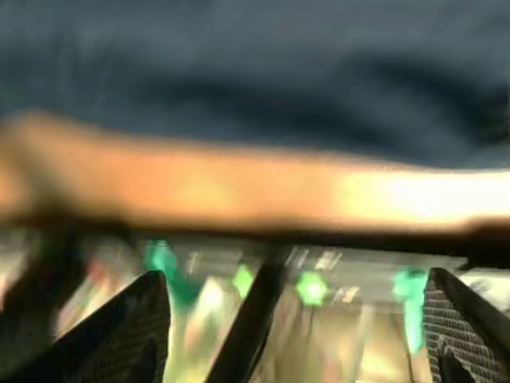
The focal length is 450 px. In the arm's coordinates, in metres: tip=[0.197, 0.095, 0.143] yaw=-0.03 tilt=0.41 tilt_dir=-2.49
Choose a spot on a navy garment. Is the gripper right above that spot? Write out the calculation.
Navy garment: pixel (277, 18)
Where the gripper would land: (402, 16)
Error right in the image ≈ -0.063 m
Error up in the image ≈ -0.011 m
Image right, in the arm's axes = (cos(yaw), sin(yaw)) = (cos(-0.03), sin(-0.03)) = (1.000, -0.030)
Image up, in the arm's axes = (-sin(yaw), cos(yaw)) = (0.030, 1.000)
Move = error right * image right + error up * image up = -0.063 * (1.000, -0.030) + (-0.011) * (0.030, 1.000) = (-0.063, -0.009) m
New position = tip + move = (0.197, 0.095) + (-0.063, -0.009) = (0.134, 0.086) m
Distance to move = sqrt((-0.063)^2 + (-0.009)^2) = 0.064 m
Lined up (within 0.02 m)? 0.064 >= 0.02, so no
